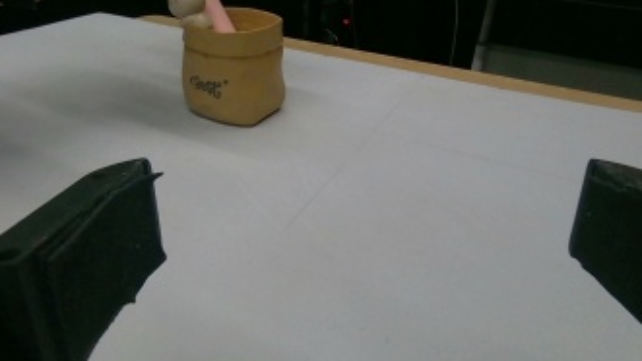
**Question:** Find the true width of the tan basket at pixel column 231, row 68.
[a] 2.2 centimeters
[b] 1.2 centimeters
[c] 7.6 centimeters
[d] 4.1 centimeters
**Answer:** c

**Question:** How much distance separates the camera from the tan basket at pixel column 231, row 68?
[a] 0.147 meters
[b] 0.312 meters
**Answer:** b

